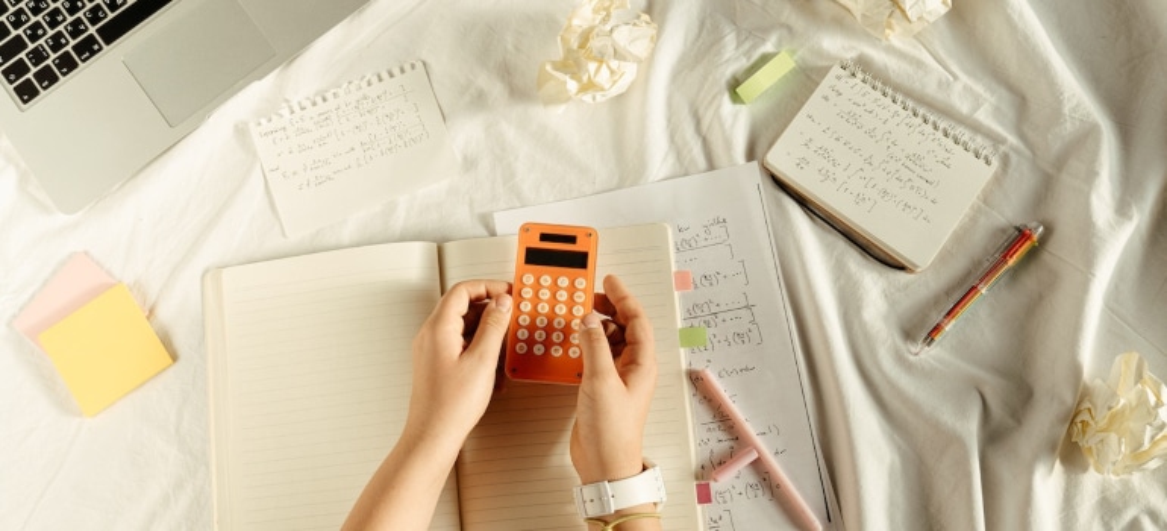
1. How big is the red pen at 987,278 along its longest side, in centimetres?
13.6
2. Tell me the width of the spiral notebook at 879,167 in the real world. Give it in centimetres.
15.2
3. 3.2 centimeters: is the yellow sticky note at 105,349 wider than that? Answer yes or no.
yes
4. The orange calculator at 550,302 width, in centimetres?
5.6
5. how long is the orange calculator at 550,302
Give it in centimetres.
11.6
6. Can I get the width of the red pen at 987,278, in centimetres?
1.1
